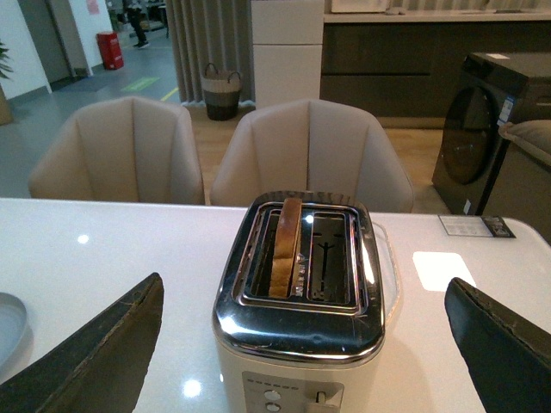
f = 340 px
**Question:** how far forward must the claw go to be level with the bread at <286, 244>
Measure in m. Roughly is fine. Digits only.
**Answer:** 0.20

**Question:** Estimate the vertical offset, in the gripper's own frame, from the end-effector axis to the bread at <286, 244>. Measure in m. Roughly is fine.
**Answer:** 0.13 down

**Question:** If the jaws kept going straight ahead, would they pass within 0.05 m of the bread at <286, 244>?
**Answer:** no

